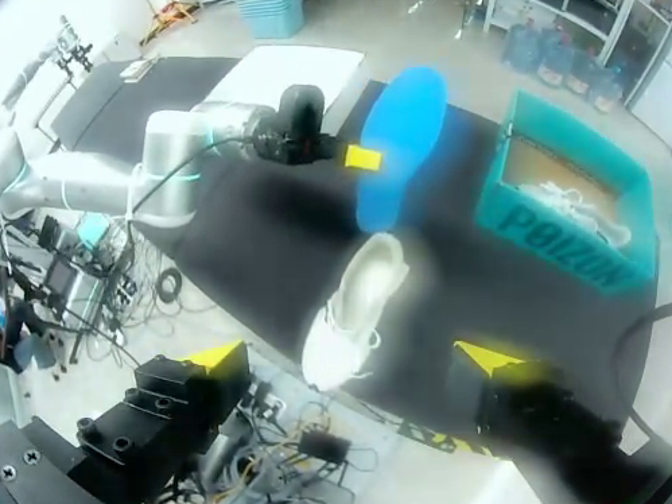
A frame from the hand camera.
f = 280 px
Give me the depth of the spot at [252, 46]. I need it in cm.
212.2 centimetres
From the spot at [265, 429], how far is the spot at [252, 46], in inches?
116.7 inches
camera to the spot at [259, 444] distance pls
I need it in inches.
38.8 inches
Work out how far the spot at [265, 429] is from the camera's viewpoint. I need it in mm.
1022 millimetres
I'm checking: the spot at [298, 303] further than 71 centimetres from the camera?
Nope
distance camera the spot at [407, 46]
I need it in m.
1.840 metres
